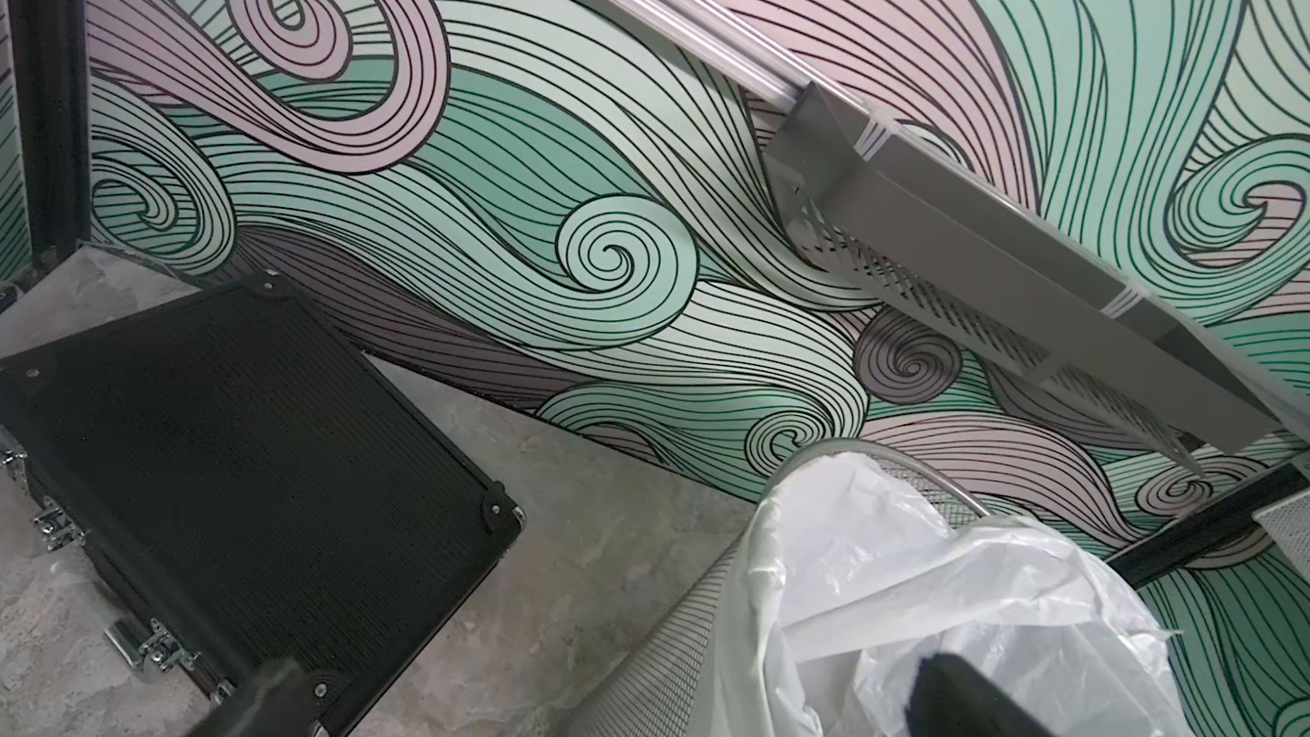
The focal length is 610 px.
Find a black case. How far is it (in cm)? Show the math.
Position in the image: (284, 520)
Opposite edges: (70, 336), (408, 662)
Apparent size = √((408 - 70)² + (662 - 336)²) = 470 px
Actual size ≈ 29.8 cm
Distance from the camera = focal length · actual size / apparent size = 610 · 29.8 / 470 = 38.7 cm
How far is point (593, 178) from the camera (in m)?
0.517
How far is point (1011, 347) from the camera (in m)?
0.396
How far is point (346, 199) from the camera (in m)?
0.532
